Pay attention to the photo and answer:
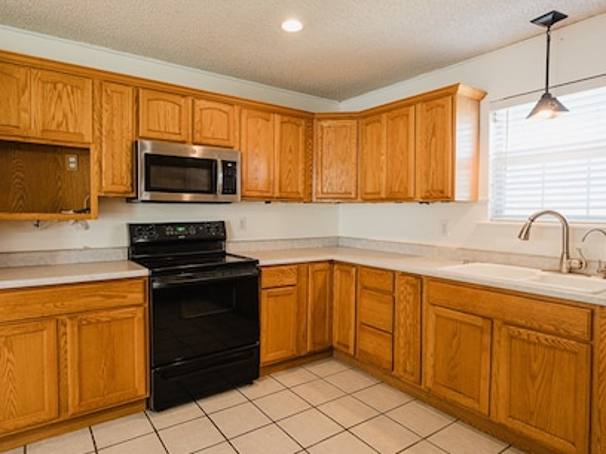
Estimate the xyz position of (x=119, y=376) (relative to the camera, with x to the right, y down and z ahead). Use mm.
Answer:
(-1151, 933, 2450)

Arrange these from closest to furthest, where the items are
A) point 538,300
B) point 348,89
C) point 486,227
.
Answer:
point 538,300 < point 486,227 < point 348,89

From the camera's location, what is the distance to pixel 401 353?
112 inches

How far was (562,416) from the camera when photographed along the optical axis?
79.5 inches

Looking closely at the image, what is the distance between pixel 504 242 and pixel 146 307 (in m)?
2.53

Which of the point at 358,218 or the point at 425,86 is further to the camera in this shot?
the point at 358,218

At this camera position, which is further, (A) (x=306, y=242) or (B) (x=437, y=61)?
(A) (x=306, y=242)

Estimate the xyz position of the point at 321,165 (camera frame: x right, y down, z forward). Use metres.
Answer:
(0.17, -0.59, 3.74)

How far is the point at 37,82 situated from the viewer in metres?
2.40

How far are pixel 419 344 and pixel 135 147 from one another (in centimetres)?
242

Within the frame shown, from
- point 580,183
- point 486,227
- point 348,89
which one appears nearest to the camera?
point 580,183

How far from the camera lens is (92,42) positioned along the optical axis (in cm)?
279

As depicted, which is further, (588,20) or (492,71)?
(492,71)

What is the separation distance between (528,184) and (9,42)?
12.1 ft

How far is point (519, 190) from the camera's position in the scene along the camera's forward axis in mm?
2859

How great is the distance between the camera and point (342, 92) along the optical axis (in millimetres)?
4013

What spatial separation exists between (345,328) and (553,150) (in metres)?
2.02

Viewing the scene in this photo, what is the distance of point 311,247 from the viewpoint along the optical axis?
4.12 meters

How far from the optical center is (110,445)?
2199 millimetres

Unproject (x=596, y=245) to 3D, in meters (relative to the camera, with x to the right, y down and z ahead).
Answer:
(1.78, 0.11, 2.42)

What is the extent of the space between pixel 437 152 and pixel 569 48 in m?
1.01

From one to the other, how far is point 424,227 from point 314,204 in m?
1.19

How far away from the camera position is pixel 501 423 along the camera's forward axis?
2.28m
